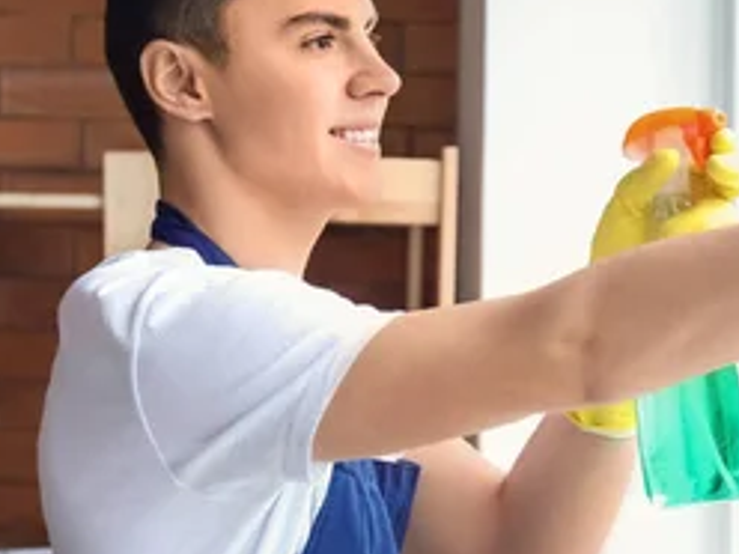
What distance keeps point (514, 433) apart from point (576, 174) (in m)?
0.31

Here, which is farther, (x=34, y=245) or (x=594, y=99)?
(x=34, y=245)

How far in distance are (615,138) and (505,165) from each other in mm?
134

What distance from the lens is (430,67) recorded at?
318 centimetres

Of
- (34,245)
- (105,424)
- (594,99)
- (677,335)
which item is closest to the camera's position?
(677,335)

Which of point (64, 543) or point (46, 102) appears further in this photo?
point (46, 102)

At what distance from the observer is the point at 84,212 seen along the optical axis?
3.13 meters

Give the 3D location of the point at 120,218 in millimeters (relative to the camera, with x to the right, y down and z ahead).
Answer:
(-310, -72, 2677)

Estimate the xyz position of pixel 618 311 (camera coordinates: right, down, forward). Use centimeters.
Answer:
(13, 2, 109)

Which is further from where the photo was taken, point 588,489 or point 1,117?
point 1,117

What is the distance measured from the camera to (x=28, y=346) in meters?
3.18

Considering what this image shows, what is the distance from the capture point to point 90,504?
54.0 inches

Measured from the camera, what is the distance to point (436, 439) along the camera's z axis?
3.86 feet

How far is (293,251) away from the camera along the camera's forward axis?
59.8 inches

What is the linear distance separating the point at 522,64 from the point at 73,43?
92cm

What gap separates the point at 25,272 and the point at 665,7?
1128mm

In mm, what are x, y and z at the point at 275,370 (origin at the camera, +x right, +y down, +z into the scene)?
(-52, 52, 1182)

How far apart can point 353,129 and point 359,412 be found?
37cm

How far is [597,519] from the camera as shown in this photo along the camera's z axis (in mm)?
1554

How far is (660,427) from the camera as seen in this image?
1421 millimetres

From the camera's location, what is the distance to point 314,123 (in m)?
1.47

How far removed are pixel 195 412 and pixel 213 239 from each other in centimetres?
27

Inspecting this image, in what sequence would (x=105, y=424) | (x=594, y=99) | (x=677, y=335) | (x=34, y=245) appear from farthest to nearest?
(x=34, y=245) > (x=594, y=99) > (x=105, y=424) > (x=677, y=335)
